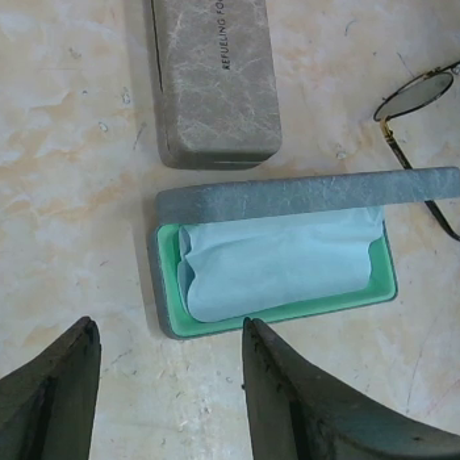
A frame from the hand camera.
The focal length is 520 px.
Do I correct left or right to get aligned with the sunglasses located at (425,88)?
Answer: Looks like right.
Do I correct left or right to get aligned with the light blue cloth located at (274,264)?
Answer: Looks like right.
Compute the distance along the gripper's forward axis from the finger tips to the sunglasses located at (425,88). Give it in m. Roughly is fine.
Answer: 0.27 m in the pointing direction.
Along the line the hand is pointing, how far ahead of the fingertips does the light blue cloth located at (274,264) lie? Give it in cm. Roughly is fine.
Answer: Something like 13 cm.
